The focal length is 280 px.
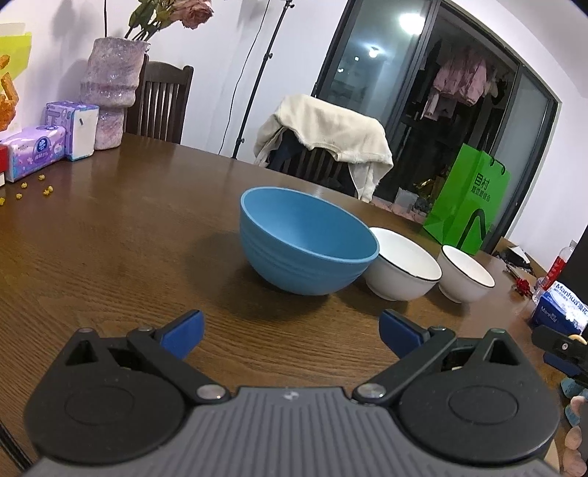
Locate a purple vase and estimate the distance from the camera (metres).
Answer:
(110, 91), 0.392 metres

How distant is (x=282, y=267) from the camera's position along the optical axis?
232mm

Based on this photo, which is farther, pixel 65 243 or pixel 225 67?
pixel 225 67

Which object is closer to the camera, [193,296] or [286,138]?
[193,296]

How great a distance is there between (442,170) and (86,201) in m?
4.43

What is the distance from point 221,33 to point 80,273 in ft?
4.94

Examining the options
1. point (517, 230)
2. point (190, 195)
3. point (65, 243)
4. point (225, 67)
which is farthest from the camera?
point (517, 230)

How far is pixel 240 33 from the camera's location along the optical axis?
135.3cm

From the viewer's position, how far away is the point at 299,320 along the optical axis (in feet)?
0.83

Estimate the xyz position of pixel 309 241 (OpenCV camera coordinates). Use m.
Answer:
(0.021, -0.005, 0.350)

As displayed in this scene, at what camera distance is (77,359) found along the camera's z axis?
6.7 centimetres

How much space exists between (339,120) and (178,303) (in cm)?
129.9

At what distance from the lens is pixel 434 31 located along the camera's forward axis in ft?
7.17

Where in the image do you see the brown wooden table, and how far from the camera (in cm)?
(110, 235), 25.7 cm

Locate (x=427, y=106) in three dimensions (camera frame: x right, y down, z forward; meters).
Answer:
(1.621, -1.666, 2.709)

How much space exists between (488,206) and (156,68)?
1106 millimetres

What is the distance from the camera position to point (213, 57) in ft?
3.85

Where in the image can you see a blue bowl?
[307, 240]

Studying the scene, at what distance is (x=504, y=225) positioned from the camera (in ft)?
7.38

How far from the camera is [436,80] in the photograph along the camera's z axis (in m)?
2.42

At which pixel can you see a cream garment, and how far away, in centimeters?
(326,132), 130.2 centimeters
